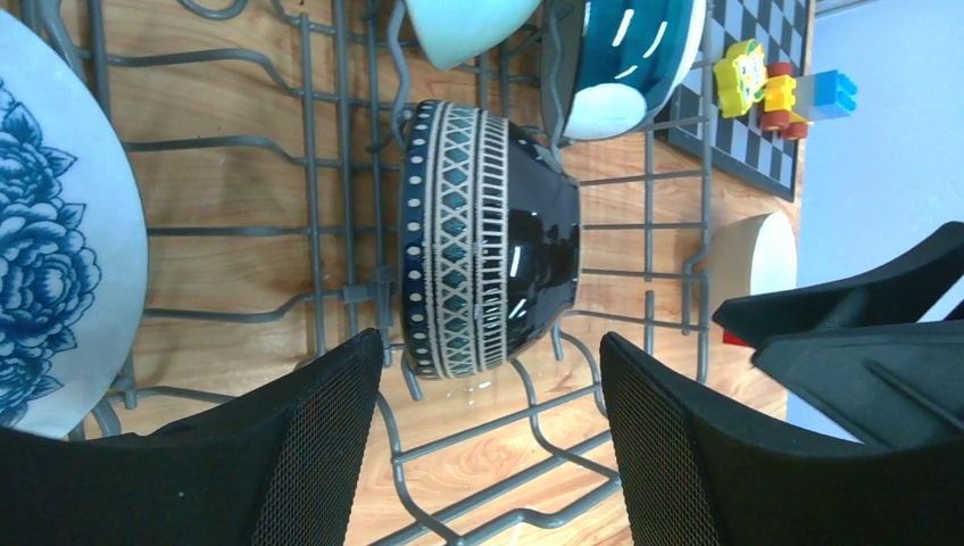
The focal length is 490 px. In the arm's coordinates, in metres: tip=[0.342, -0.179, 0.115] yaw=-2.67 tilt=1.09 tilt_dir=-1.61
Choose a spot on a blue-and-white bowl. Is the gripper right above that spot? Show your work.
Blue-and-white bowl: pixel (56, 250)
Going straight down, the gripper lands at: (460, 335)
Error right in the image: about -0.099 m
Error up in the image: about 0.021 m
Image right, in the arm's axes = (cos(yaw), sin(yaw)) = (cos(-2.67), sin(-2.67)) = (-0.891, -0.454)
Image up, in the arm's axes = (-sin(yaw), cos(yaw)) = (0.454, -0.891)
Move = error right * image right + error up * image up = -0.099 * (-0.891, -0.454) + 0.021 * (0.454, -0.891) = (0.098, 0.026) m
New position = tip + move = (0.342, -0.179) + (0.098, 0.026) = (0.440, -0.153) m
Length of the move = sqrt(0.098^2 + 0.026^2) = 0.101 m
Lined up (within 0.02 m)? 0.101 >= 0.02, so no
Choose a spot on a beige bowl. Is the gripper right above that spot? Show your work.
Beige bowl: pixel (749, 256)
Going straight down, the gripper lands at: (460, 335)
Error right in the image: about 0.329 m
Error up in the image: about 0.044 m
Image right, in the arm's axes = (cos(yaw), sin(yaw)) = (cos(-2.67), sin(-2.67)) = (-0.891, -0.454)
Image up, in the arm's axes = (-sin(yaw), cos(yaw)) = (0.454, -0.891)
Move = error right * image right + error up * image up = 0.329 * (-0.891, -0.454) + 0.044 * (0.454, -0.891) = (-0.273, -0.189) m
New position = tip + move = (0.342, -0.179) + (-0.273, -0.189) = (0.069, -0.368) m
Length of the move = sqrt((-0.273)^2 + (-0.189)^2) = 0.332 m
Lined up (within 0.02 m)? 0.332 >= 0.02, so no
